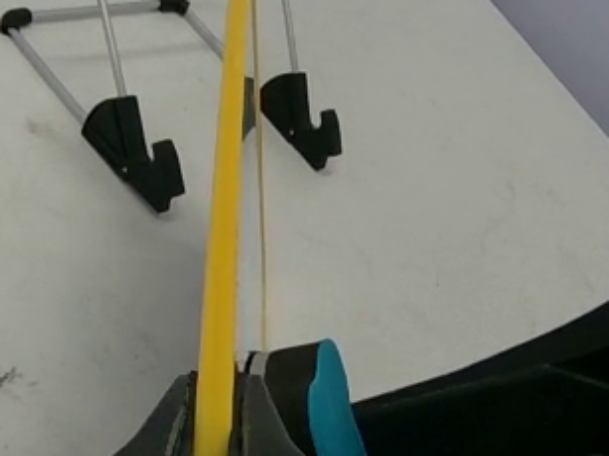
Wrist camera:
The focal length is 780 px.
The camera's distance to pixel 42,125 comes out to 44.2 centimetres.
Comparing how far pixel 30,240 and pixel 334,149 are from the camera, the farther is pixel 334,149.
Relative to the camera, pixel 522,60 is deeper than pixel 145,443 by 76.2 centimetres.
